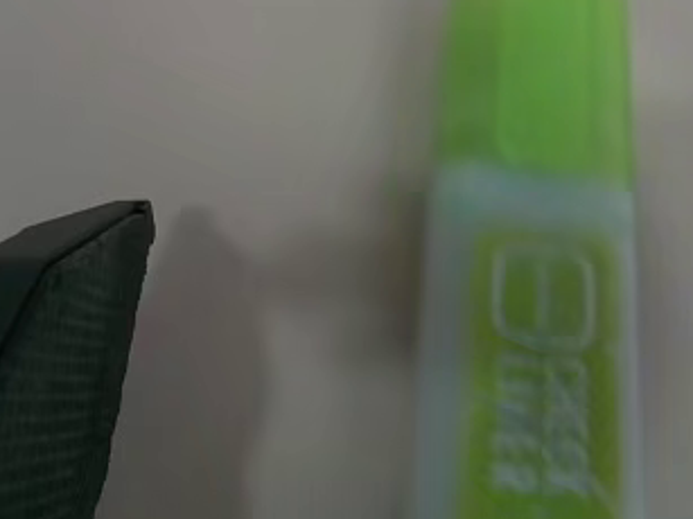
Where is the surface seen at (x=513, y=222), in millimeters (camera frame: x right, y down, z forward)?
(19, -4, 101)

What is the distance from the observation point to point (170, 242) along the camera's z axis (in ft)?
0.366

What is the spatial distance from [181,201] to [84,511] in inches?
1.63

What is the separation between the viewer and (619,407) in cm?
9.4

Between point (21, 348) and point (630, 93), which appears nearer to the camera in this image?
point (21, 348)

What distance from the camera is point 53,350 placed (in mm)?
76

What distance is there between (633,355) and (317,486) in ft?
0.126

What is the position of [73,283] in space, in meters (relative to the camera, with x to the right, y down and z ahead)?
(-0.024, 0.002, 0.081)

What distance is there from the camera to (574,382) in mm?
94

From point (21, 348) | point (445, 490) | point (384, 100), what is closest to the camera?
point (21, 348)

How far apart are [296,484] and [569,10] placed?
67mm

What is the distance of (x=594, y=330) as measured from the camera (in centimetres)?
9.6

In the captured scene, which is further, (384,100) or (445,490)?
(384,100)

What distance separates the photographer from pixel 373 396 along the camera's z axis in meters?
0.109

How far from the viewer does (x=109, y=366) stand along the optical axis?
0.090 m

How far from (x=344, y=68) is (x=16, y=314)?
0.212 feet

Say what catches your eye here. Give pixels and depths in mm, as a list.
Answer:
- green highlighter (531, 359): 95 mm

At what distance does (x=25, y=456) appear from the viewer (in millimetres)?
71
